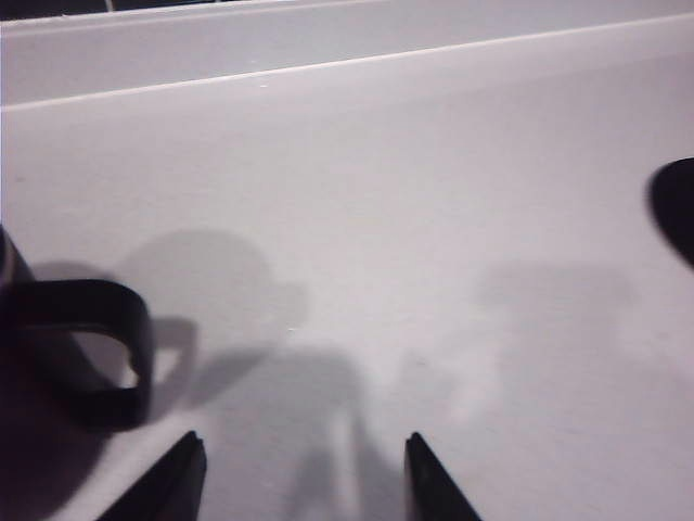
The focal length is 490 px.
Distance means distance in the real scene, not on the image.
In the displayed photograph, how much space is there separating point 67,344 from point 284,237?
0.474 feet

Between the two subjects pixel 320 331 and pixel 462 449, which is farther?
pixel 320 331

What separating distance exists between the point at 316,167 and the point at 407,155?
0.070 m

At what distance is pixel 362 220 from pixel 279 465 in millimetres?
158

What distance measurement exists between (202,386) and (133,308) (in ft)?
0.321

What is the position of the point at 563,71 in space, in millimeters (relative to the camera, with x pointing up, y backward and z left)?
(179, -472, -200)

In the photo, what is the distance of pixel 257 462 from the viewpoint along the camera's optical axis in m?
0.213

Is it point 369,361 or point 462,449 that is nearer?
point 462,449

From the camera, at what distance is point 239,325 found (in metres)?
0.258

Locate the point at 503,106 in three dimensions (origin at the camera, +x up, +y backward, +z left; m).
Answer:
(0.129, -0.421, -0.128)

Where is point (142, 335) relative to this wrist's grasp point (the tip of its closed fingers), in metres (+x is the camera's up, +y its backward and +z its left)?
(0.014, -0.054, 0.055)

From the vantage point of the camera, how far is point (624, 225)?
0.333 meters

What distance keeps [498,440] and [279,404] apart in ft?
0.337

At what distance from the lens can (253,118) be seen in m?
0.379

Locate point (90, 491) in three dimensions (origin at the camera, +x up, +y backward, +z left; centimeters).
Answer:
(-9.4, -20.1, 10.7)

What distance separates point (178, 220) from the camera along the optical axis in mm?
303

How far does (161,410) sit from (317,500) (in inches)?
3.19

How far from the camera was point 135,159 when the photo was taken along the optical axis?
0.337 metres

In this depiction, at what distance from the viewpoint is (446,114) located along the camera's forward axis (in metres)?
0.405

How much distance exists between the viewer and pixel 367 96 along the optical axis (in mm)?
413

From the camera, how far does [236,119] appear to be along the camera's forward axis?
376 millimetres

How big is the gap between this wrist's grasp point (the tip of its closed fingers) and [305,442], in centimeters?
13.3

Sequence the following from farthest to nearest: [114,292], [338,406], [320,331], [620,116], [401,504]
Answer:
[620,116]
[320,331]
[338,406]
[401,504]
[114,292]

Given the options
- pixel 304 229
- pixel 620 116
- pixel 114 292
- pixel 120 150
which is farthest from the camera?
pixel 620 116

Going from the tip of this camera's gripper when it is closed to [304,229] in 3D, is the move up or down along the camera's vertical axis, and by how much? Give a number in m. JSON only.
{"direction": "up", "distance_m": 0.055}

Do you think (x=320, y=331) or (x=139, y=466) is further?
(x=320, y=331)

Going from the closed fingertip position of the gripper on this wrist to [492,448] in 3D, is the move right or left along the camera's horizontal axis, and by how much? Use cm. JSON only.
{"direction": "right", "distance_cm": 7.2}
